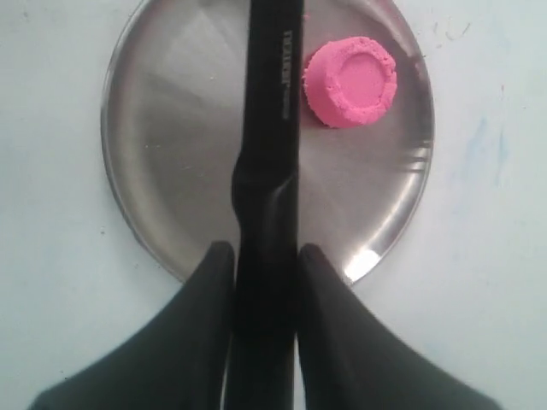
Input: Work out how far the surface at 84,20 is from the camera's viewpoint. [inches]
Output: About 10.7 inches.
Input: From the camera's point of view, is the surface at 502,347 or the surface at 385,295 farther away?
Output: The surface at 502,347 is further away.
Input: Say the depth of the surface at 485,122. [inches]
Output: Depth: 14.7 inches.
